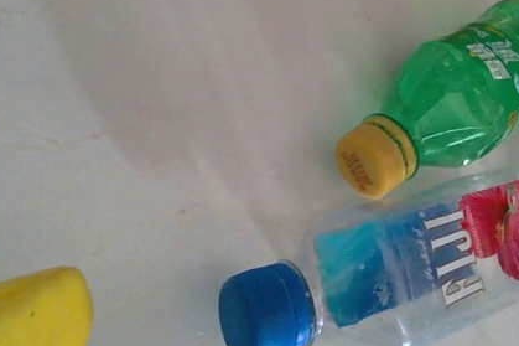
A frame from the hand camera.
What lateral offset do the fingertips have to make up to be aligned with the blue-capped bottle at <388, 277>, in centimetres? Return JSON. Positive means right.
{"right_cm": 2.0}
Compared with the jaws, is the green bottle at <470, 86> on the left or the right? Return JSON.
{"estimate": "right"}
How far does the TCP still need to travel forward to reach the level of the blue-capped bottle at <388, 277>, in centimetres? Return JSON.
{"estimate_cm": 5.6}
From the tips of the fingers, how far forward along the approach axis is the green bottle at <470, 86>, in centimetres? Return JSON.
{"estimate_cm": 12.6}
